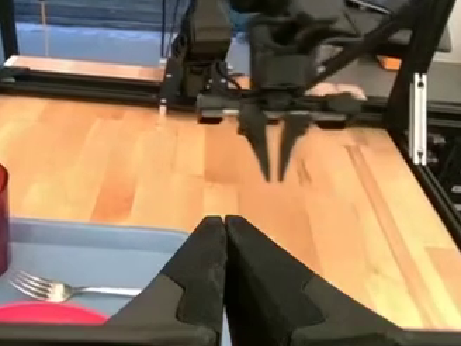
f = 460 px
1. To centre the tray @ <66, 251> in a zoomed-in view, which direction should the view window pan, right or left?
left
2. Which way, right or left, should you tell someone standing in front of the camera and facing it to turn so the fork @ <54, 291> is straight ahead?
right
3. Is the fork @ <54, 291> less or more of a hazard to an arm working on the right side of the view than to one on the left?
less
